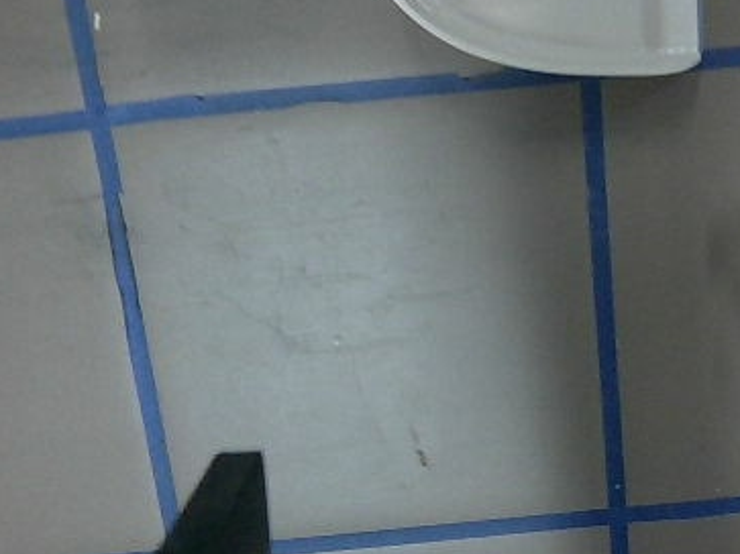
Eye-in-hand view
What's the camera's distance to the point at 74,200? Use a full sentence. In camera coordinates, the point at 74,200 has a depth of 0.480m.
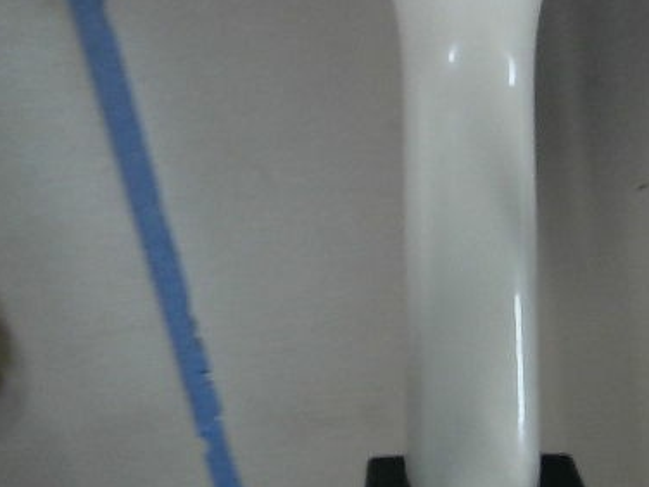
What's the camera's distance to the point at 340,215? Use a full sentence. In camera coordinates, the point at 340,215 has a depth of 0.246m.
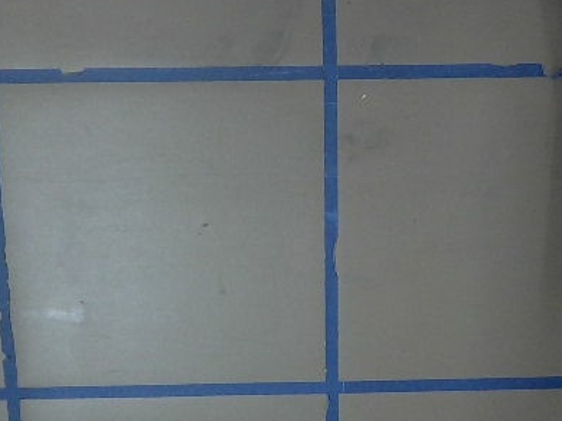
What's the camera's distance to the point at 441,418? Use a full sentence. In camera coordinates, the point at 441,418 has a depth of 0.516m.
